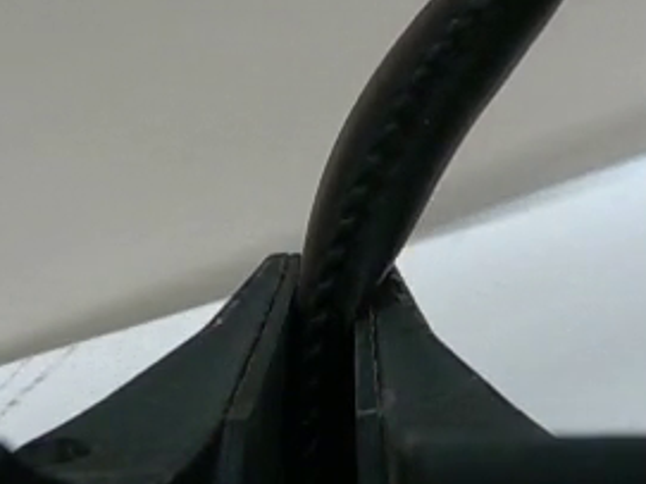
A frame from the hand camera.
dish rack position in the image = not found
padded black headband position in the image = (437, 103)
